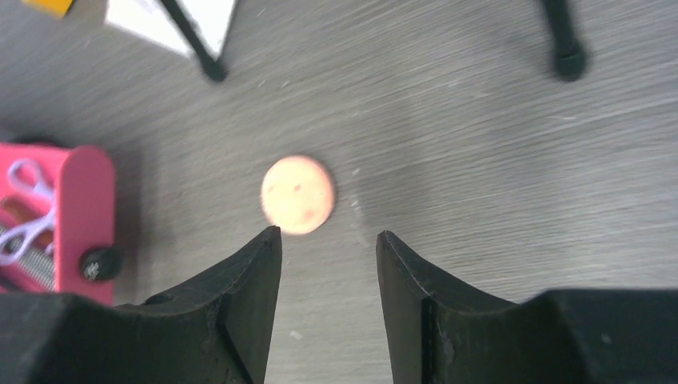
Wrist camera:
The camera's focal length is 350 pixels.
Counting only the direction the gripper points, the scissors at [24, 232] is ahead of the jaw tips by 8 cm.
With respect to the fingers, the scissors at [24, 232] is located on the left.
